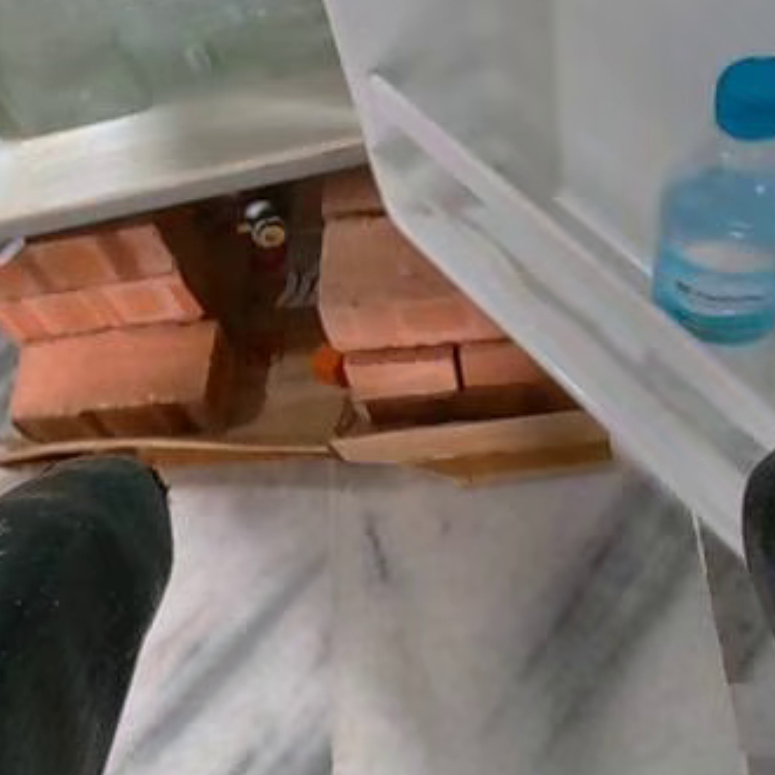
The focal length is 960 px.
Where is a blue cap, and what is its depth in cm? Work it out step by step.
Pixel: (759, 90)
Edges: (758, 57), (758, 139)
Span in pixels = 139 - 57 = 82 px
Actual span ≈ 2.7 cm
Depth = focal length × actual span / span in pixels = 960 × 2.7 / 82 = 31.6 cm
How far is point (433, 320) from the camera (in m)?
0.76
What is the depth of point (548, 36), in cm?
50.7
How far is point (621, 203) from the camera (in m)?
0.52
